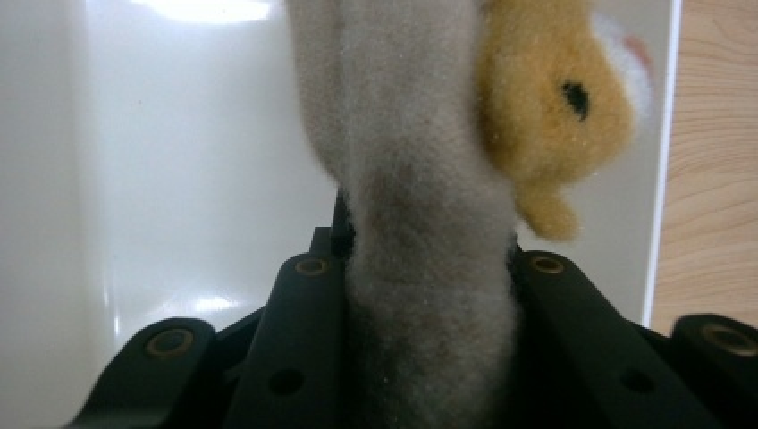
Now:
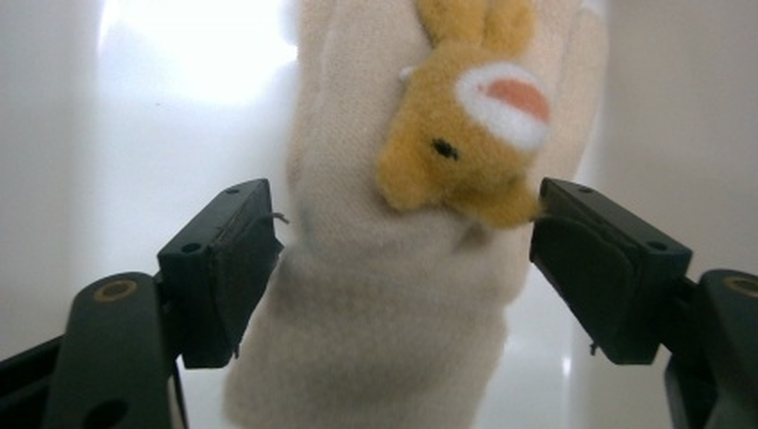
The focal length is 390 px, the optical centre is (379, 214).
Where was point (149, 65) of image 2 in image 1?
[139, 67]
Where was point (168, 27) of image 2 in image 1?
[152, 36]
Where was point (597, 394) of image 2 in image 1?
hidden
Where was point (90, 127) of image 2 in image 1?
[96, 117]
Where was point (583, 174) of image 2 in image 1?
hidden
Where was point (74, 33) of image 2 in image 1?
[77, 42]
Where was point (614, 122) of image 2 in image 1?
hidden
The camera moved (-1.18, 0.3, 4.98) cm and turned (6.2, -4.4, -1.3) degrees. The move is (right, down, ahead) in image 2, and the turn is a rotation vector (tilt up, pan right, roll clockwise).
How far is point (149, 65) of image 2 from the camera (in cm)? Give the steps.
Same point in image 1: (139, 67)
Lens distortion: small
Corrected for the turn = (139, 67) rotated by (-6.2, 4.4, 1.3) degrees = (188, 114)
Shift in y = 114 − 65 = 49 px
Pixels from centre = 114 − 214 = -100 px
Depth = (focal length × move down − pixels from centre × move ahead) / shift = (390 × 0.3 − (-100) × 4.98) / 49 = (117 − (-498)) / 49 = 615 / 49 = 12.6 cm
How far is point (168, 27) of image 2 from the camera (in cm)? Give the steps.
Same point in image 1: (152, 36)
Lens distortion: small
Corrected for the turn = (152, 36) rotated by (-6.2, 4.4, 1.3) degrees = (202, 86)
Shift in y = 86 − 27 = 59 px
Pixels from centre = 86 − 214 = -128 px
Depth = (focal length × move down − pixels from centre × move ahead) / shift = (390 × 0.3 − (-128) × 4.98) / 59 = (117 − (-637.44)) / 59 = 754.44 / 59 = 12.8 cm
